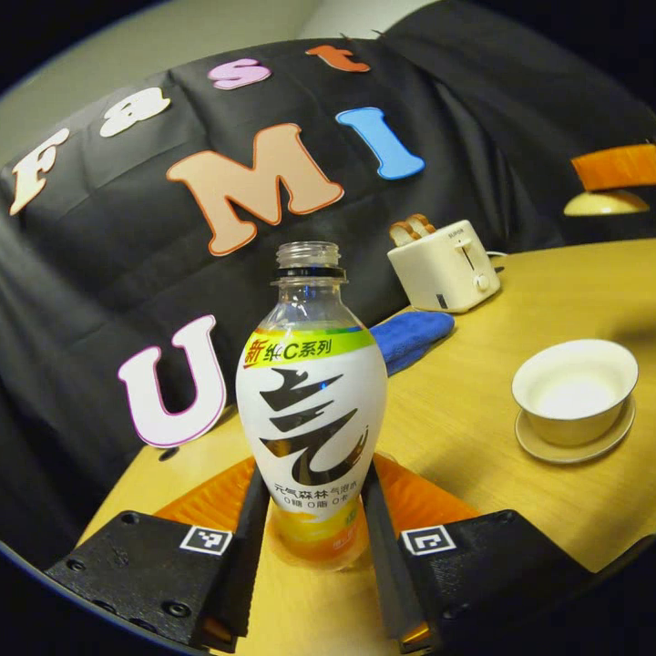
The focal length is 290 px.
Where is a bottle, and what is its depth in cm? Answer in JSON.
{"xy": [312, 370], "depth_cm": 8.7}
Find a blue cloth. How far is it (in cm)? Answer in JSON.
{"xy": [409, 331], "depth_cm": 42.5}
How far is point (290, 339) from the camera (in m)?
0.093
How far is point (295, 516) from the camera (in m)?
0.102
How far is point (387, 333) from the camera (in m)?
0.462
